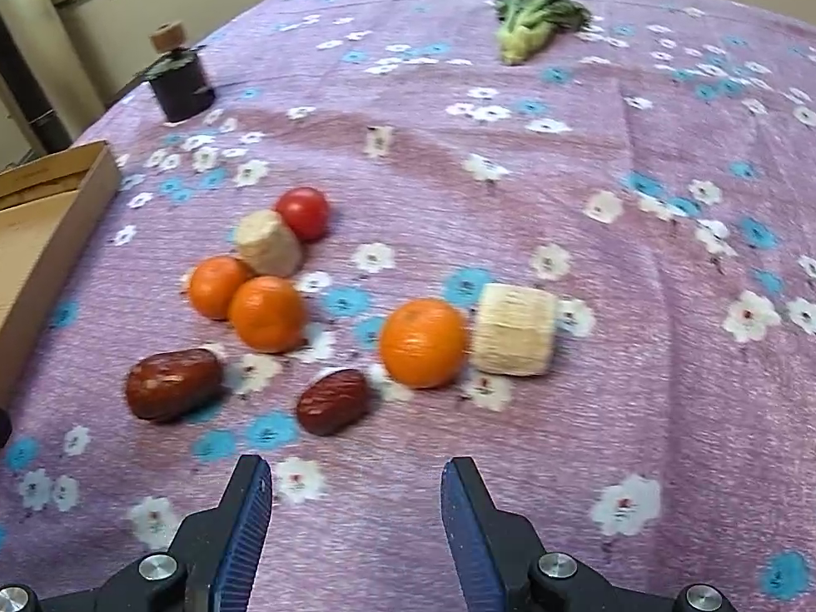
Side to side, the width of the pale corn cob chunk at (516, 318) is about 1.2 in.
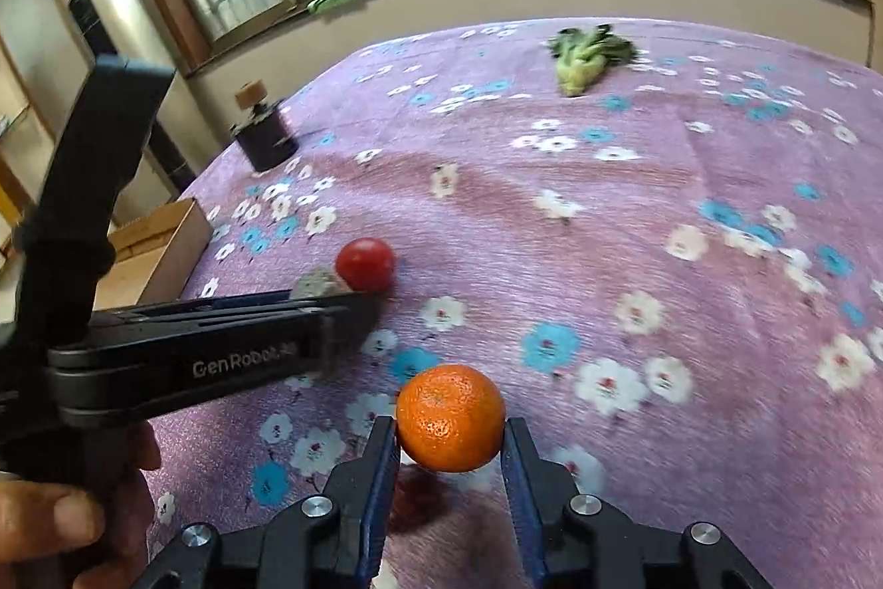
Side to side, the width of the red tomato at (364, 266) is about 1.2 in.
